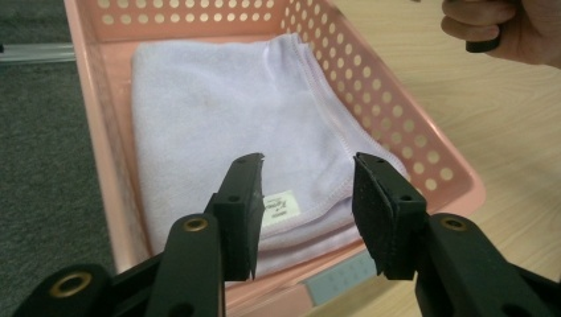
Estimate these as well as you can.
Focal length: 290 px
<question>Along the viewing direction, how far away is the point at (531,260)? In mm, please. A rough figure will do.</question>
<answer>278</answer>
<question>Is the point at (430,130) less than 100 mm from the camera?</question>
<answer>no</answer>
<question>Given the point at (306,259) and the point at (187,260), return the one farther from the camera.</question>
<answer>point at (306,259)</answer>
<question>What depth would a depth sensor at the camera report for the point at (215,190)? In mm, please. A rough figure will do.</question>
<answer>186</answer>
<question>Estimate how far from the lens the point at (401,90) is. In mm, please. A rough figure will do.</question>
<answer>225</answer>
<question>Find the distance between the point at (434,241) and the camera. In mm, please. A rough figure will do.</question>
<answer>64</answer>
